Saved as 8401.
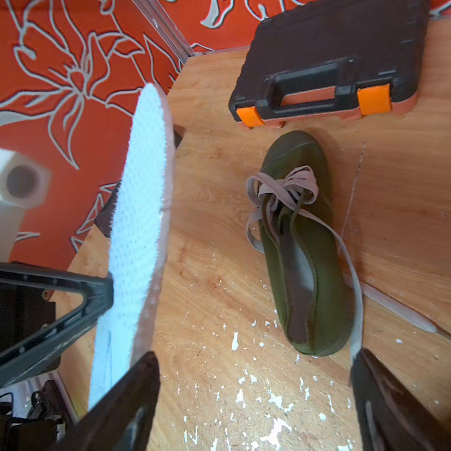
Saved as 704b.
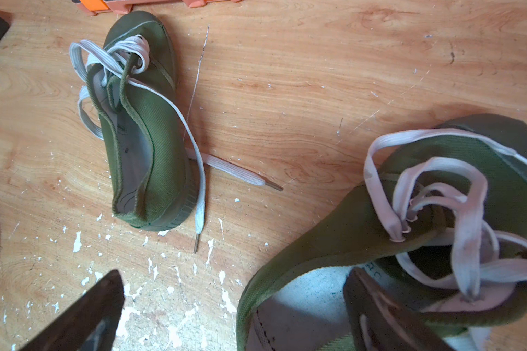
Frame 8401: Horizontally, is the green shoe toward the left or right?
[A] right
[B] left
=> [A]
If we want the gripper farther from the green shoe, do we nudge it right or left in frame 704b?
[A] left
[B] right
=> [B]
